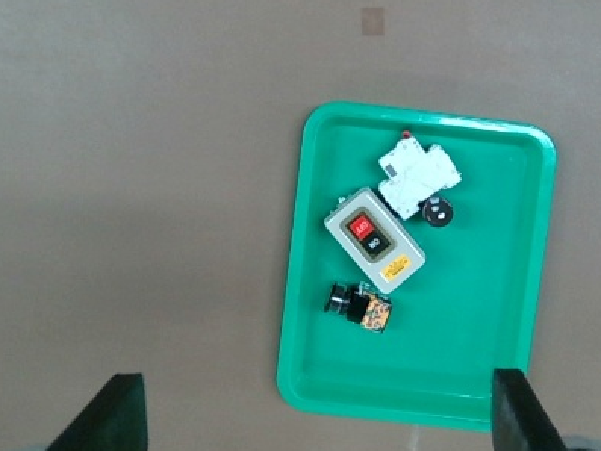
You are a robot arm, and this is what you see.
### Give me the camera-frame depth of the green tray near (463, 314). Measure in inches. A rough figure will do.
That's 25 inches.

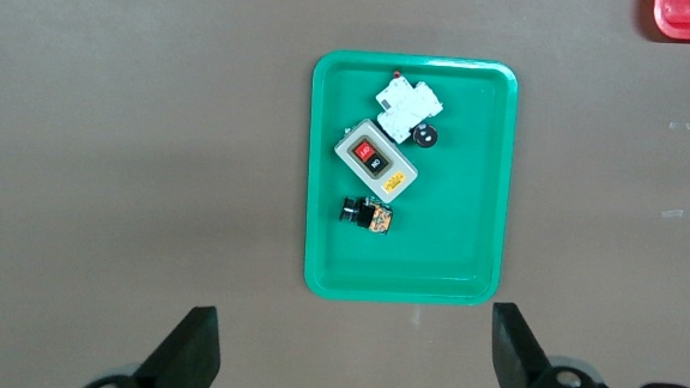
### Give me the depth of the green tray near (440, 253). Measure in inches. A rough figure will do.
That's 26 inches.

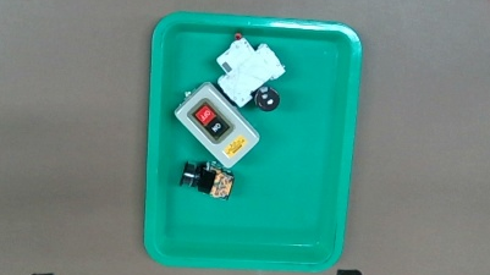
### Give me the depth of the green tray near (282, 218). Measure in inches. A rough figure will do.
That's 25 inches.

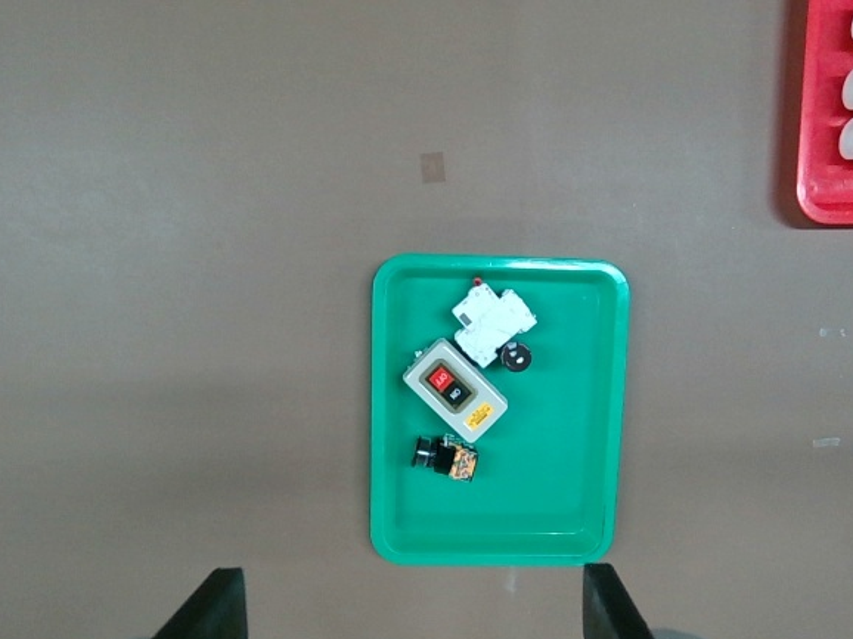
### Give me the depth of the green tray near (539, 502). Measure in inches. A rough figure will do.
That's 25 inches.

